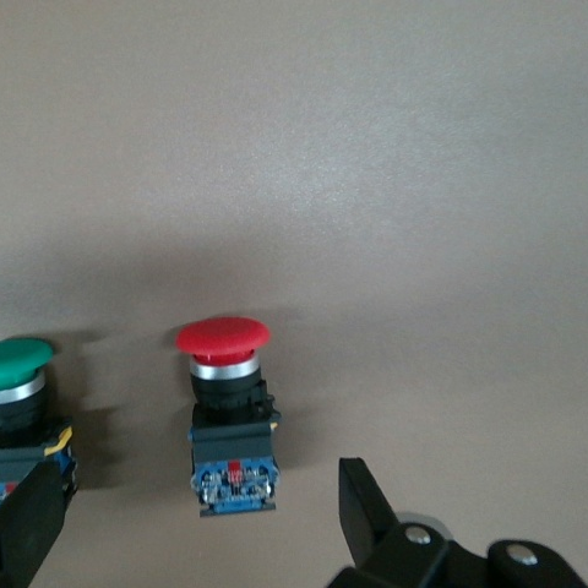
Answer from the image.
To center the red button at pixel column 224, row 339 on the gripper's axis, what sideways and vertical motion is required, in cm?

0.8 to the right, 3.8 up

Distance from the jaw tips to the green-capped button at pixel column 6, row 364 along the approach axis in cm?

3.3

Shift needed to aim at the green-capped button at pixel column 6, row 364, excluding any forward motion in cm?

8.1 to the left, 2.8 up

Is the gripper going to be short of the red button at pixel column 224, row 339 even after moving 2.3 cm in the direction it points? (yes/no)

yes

